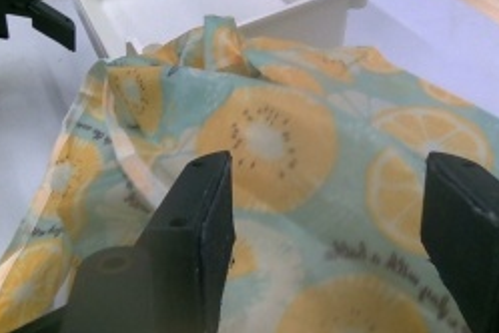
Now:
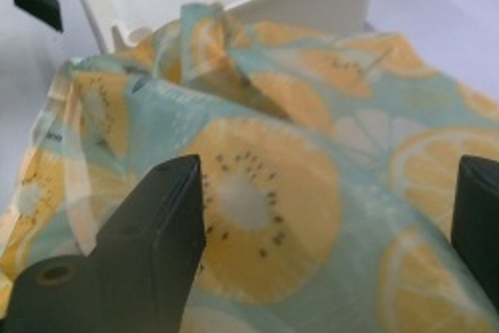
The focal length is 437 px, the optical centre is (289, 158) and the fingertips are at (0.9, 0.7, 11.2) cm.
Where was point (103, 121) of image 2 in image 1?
[137, 104]
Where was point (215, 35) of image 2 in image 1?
[231, 38]
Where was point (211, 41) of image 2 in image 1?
[229, 42]
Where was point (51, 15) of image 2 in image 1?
[66, 35]
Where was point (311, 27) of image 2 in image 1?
[301, 41]
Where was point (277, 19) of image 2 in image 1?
[271, 36]
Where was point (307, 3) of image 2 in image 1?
[293, 27]
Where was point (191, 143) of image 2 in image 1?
[221, 106]
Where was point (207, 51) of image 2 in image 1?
[226, 50]
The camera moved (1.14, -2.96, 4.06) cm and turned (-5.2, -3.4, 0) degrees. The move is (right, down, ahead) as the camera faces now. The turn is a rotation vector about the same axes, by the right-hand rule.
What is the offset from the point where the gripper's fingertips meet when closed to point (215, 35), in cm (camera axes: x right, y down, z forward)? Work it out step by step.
Match in image 1: (231, 38)
Lens distortion: small
Corrected for the turn = (231, 38) rotated by (5.2, 3.4, 0) degrees = (256, -5)
Disparity in x = 256 - 215 = 41 px
Pixels from centre = 256 - 289 = -33 px
Depth = (focal length * move right - pixels from centre * move ahead) / disparity = (437 * 1.14 - (-33) * 4.06) / 41 = (498.18 - (-133.98)) / 41 = 632.16 / 41 = 15.4 cm
Right of the camera = (x - centre x) * depth / focal length = (215 - 289) * 15.4 / 437 = -2.6 cm
Down from the camera = (y - centre y) * depth / focal length = (35 - 158) * 15.4 / 437 = -4.3 cm
Offset = (right, down, depth) - fingertips = (-2.6, -4.3, 15.4) - (0.9, 0.7, 11.2) = (-3.5, -5.0, 4.2) cm
Between the fingers? no
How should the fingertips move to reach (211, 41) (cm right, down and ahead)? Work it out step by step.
Match in image 1: (229, 42)
Lens distortion: small
Corrected for the turn = (229, 42) rotated by (5.2, 3.4, 0) degrees = (254, -1)
Disparity in x = 254 - 211 = 43 px
Pixels from centre = 254 - 289 = -35 px
Depth = (focal length * move right - pixels from centre * move ahead) / disparity = (437 * 1.14 - (-35) * 4.06) / 43 = (498.18 - (-142.1)) / 43 = 640.28 / 43 = 14.9 cm
Right of the camera = (x - centre x) * depth / focal length = (211 - 289) * 14.9 / 437 = -2.7 cm
Down from the camera = (y - centre y) * depth / focal length = (41 - 158) * 14.9 / 437 = -4.0 cm
Offset = (right, down, depth) - fingertips = (-2.7, -4.0, 14.9) - (0.9, 0.7, 11.2) = (-3.6, -4.7, 3.7) cm
Between the fingers? no
